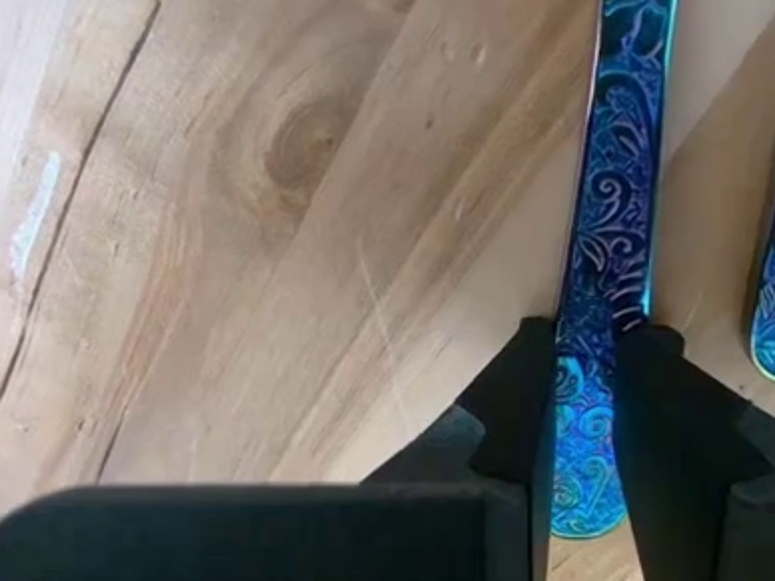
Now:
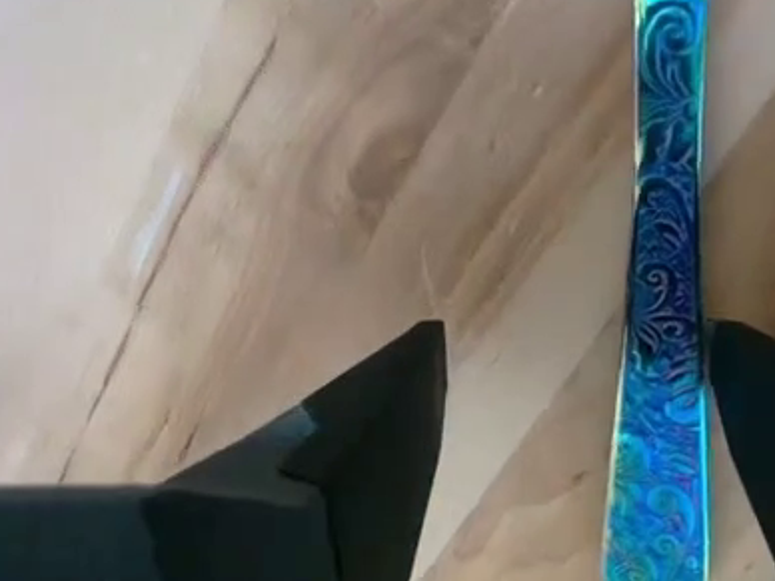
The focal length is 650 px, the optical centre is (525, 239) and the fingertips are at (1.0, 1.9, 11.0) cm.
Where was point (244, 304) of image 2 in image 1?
[158, 304]
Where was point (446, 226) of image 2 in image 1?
[383, 213]
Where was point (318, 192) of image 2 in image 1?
[231, 177]
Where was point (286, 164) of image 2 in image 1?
[190, 145]
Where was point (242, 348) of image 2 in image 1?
[161, 350]
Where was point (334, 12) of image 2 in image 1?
out of view
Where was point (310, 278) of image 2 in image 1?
[231, 272]
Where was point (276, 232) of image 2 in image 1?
[186, 223]
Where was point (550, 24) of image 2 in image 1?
out of view
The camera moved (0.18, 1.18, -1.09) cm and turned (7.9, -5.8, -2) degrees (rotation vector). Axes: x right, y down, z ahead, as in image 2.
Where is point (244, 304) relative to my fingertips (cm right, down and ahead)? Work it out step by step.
In image 1: (158, 304)
Lens distortion: small
With the camera's turn undone = (158, 304) rotated by (-7.9, 5.8, 2) degrees = (230, 379)
Shift in y = 379 - 304 = 75 px
Pixels from centre = 379 - 239 = 140 px
Depth = (focal length * move down - pixels from centre * move ahead) / shift = (650 * 1.18 - 140 * (-1.09)) / 75 = (767 - (-152.6)) / 75 = 919.6 / 75 = 12.3 cm
Right of the camera = (x - centre x) * depth / focal length = (244 - 525) * 12.3 / 650 = -5.3 cm
Down from the camera = (y - centre y) * depth / focal length = (304 - 239) * 12.3 / 650 = 1.2 cm
Offset = (right, down, depth) - fingertips = (-5.3, 1.2, 12.3) - (1.0, 1.9, 11.0) = (-6.3, -0.7, 1.3) cm
Between the fingers? no
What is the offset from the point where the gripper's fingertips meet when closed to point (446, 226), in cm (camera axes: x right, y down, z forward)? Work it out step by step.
In image 1: (383, 213)
Lens distortion: small
With the camera's turn undone = (383, 213) rotated by (-7.9, 5.8, 2) degrees = (450, 299)
Shift in y = 299 - 226 = 73 px
Pixels from centre = 299 - 239 = 60 px
Depth = (focal length * move down - pixels from centre * move ahead) / shift = (650 * 1.18 - 60 * (-1.09)) / 73 = (767 - (-65.4)) / 73 = 832.4 / 73 = 11.4 cm
Right of the camera = (x - centre x) * depth / focal length = (446 - 525) * 11.4 / 650 = -1.4 cm
Down from the camera = (y - centre y) * depth / focal length = (226 - 239) * 11.4 / 650 = -0.2 cm
Offset = (right, down, depth) - fingertips = (-1.4, -0.2, 11.4) - (1.0, 1.9, 11.0) = (-2.4, -2.1, 0.4) cm
Between the fingers? no
